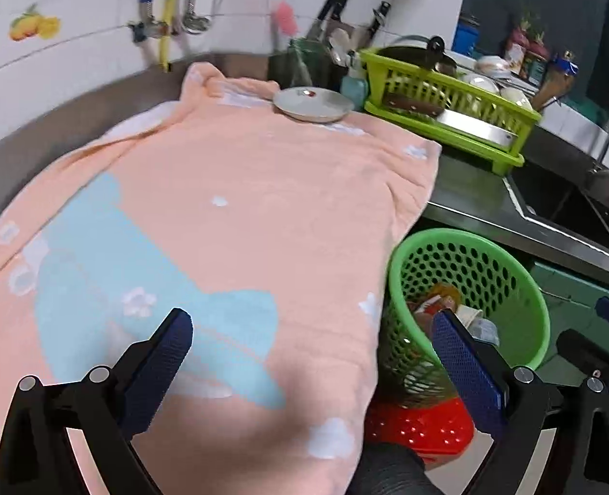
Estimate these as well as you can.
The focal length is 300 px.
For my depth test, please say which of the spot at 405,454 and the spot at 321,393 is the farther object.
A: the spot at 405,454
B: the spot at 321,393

A: the spot at 405,454

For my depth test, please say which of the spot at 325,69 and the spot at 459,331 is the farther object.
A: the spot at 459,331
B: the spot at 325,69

B: the spot at 325,69

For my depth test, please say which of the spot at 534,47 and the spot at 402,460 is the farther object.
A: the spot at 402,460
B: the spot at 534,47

B: the spot at 534,47

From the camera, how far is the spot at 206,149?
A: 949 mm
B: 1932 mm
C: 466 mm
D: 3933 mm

C: 466 mm

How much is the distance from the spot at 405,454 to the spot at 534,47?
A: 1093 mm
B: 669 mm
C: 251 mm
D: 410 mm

A: 1093 mm

